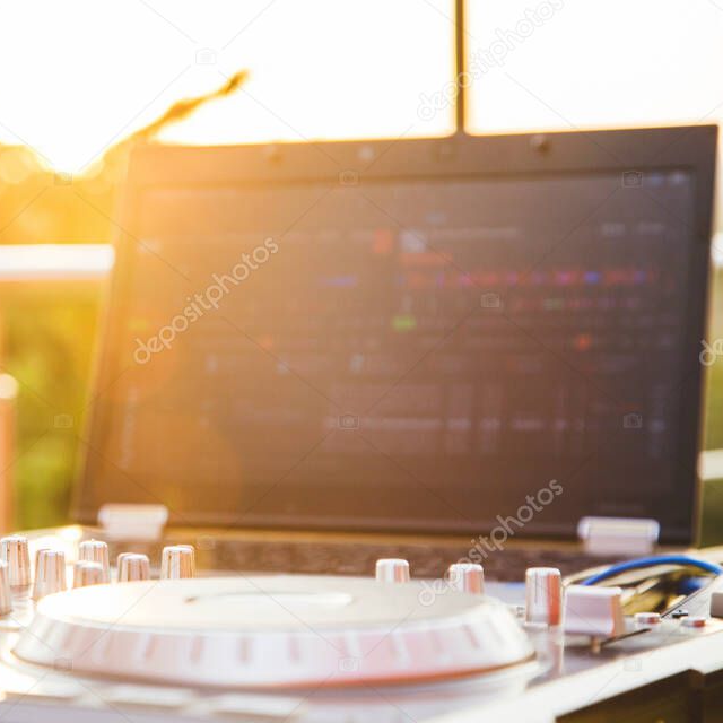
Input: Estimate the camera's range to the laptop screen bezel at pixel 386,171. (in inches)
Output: It's about 44.7 in away.
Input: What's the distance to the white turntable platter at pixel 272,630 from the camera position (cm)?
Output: 68.5 cm from the camera.
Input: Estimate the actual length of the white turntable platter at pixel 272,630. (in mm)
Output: Around 167 mm, longest side.
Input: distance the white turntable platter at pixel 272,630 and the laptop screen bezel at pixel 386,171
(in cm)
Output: About 49.8 cm apart.
